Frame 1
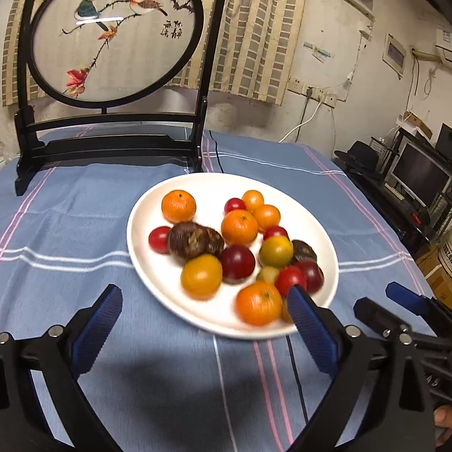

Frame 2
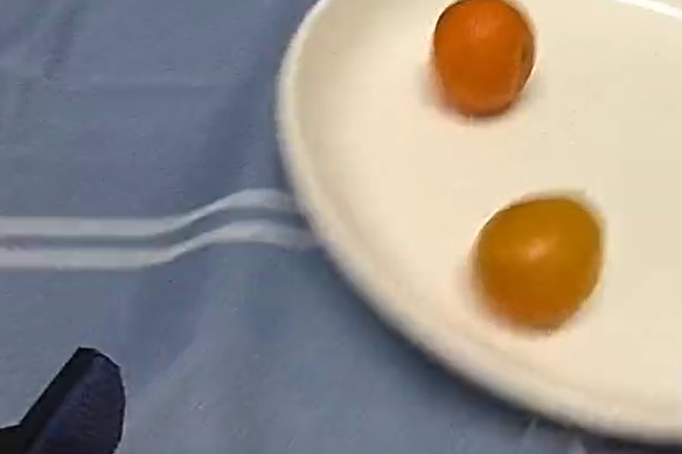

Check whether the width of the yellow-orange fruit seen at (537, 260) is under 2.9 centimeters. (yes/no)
No.
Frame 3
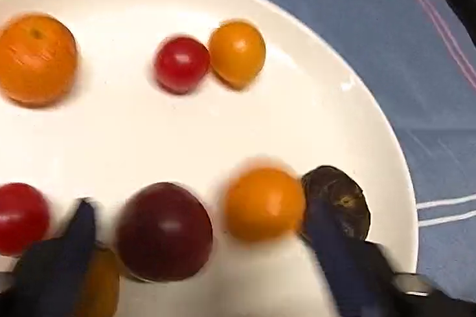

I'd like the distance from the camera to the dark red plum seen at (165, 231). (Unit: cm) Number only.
13.4
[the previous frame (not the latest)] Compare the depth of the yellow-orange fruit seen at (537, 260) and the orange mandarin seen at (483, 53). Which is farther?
orange mandarin
